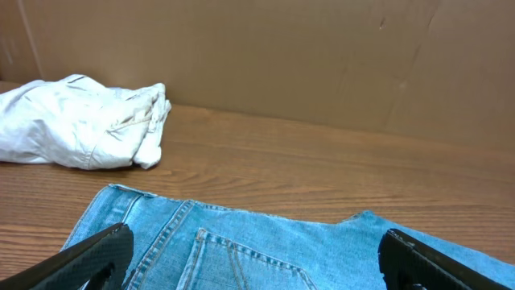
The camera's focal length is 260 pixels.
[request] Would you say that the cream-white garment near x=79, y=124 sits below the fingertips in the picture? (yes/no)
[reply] No.
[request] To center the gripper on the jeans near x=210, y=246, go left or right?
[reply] left
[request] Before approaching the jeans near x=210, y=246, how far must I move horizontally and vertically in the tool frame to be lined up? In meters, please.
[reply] left: 0.051 and down: 0.142
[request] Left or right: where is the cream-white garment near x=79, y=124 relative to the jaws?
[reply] left
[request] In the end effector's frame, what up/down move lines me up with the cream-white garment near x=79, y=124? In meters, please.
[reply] down: 0.060
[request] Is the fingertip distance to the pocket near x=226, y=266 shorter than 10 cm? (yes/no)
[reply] No.
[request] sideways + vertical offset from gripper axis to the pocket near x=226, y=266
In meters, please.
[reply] left: 0.032 and down: 0.145
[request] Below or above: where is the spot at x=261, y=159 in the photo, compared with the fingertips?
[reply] Above.
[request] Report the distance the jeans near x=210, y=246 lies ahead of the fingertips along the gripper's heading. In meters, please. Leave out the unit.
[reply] 0.127
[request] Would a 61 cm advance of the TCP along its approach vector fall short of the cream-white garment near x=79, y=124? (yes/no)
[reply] No.
